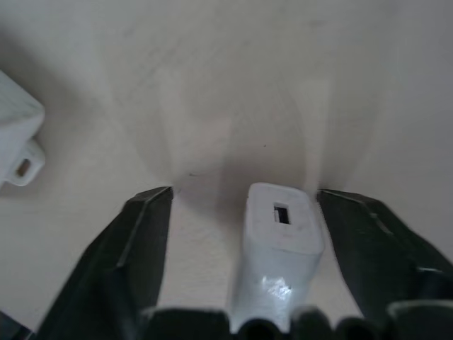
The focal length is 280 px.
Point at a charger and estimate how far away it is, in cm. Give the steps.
Location: (280, 244)
Edge pixels: (241, 255), (316, 267)
Apparent size = sqrt((316 - 241)^2 + (267 - 255)^2) = 76 px
True size ≈ 2.2 cm
Distance from the camera = focal length * true size / apparent size = 280 * 2.2 / 76 = 8.1 cm
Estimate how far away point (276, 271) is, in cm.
8.2
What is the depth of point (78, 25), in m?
0.09
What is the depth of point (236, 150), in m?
0.10
